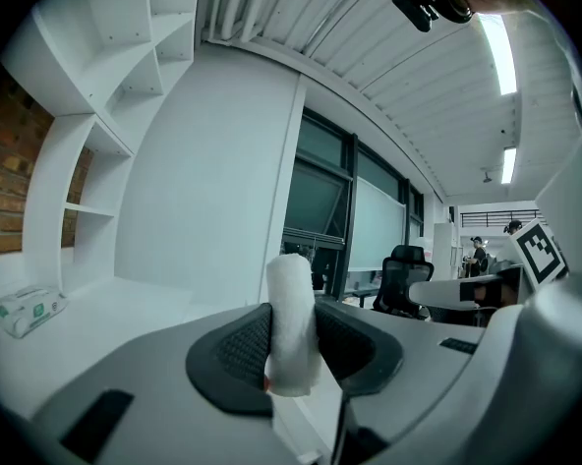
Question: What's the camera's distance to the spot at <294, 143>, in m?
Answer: I'd say 1.012 m.

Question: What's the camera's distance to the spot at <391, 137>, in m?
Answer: I'd say 1.560 m.

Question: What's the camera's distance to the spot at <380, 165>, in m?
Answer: I'd say 2.030 m.

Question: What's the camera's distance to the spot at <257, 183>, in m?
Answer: I'd say 0.901 m.

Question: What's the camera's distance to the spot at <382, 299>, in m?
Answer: I'd say 1.248 m.

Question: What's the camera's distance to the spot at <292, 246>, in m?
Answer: I'd say 1.396 m.

